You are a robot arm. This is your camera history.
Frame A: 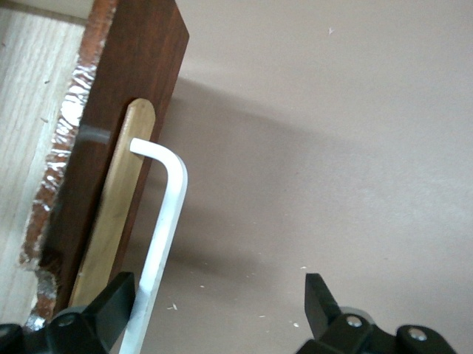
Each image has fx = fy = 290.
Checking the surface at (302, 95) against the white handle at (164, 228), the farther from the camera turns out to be the surface at (302, 95).
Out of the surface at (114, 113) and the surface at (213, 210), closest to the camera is the surface at (114, 113).
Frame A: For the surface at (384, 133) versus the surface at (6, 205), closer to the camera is the surface at (6, 205).
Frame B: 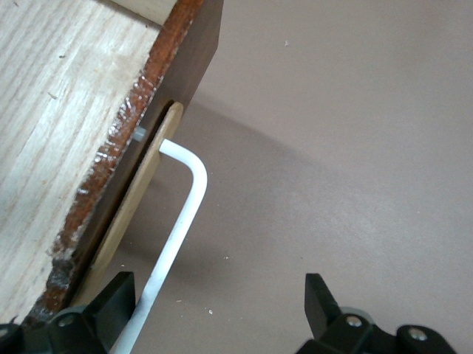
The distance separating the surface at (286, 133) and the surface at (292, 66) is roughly 76 mm.
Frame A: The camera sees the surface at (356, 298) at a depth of 266 mm.
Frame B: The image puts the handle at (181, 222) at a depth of 142 mm.
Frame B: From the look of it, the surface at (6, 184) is 192 mm from the camera.
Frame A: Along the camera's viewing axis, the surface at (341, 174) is 277 mm out.
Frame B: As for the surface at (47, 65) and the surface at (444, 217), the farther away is the surface at (444, 217).
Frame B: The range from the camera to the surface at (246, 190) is 295 mm.
